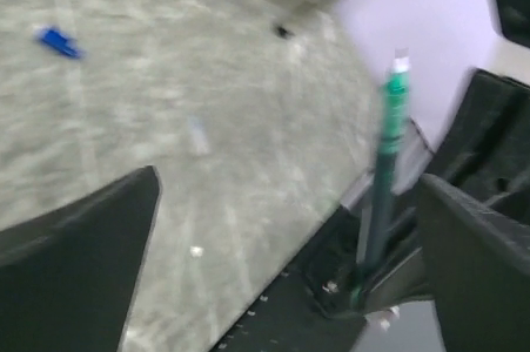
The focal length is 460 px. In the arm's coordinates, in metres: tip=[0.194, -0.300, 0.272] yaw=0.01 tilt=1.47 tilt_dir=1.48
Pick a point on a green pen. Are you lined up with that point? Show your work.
Green pen: pixel (390, 149)
Spot straight below the gripper: (17, 289)
Offset right in the image ≈ 0.030 m
Offset up in the image ≈ 0.016 m
Image right, in the arm's axes = (cos(yaw), sin(yaw)) = (cos(0.01), sin(0.01)) = (1.000, 0.010)
Image up, in the arm's axes = (-sin(yaw), cos(yaw)) = (-0.010, 1.000)
Move = offset right · image right + offset up · image up = 0.030 · (1.000, 0.010) + 0.016 · (-0.010, 1.000) = (0.030, 0.016) m
Goal = tip + move = (0.194, -0.300) + (0.030, 0.016) = (0.224, -0.284) m
Length of the move = √(0.030² + 0.016²) = 0.034 m
Lined up (within 0.02 m)? 0.034 ≥ 0.02, so no
